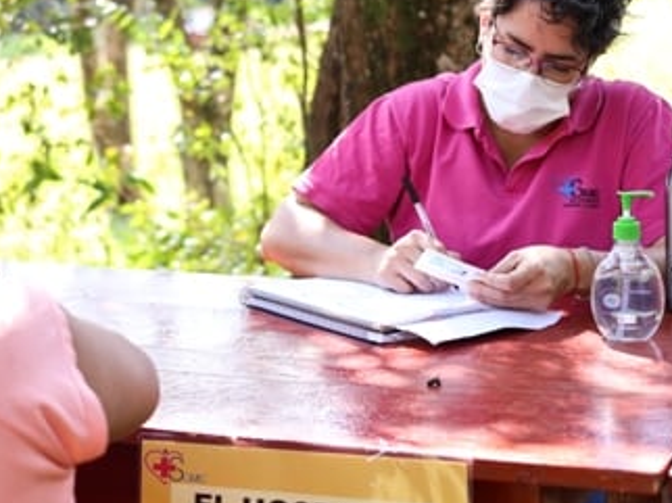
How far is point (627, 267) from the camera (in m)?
2.771
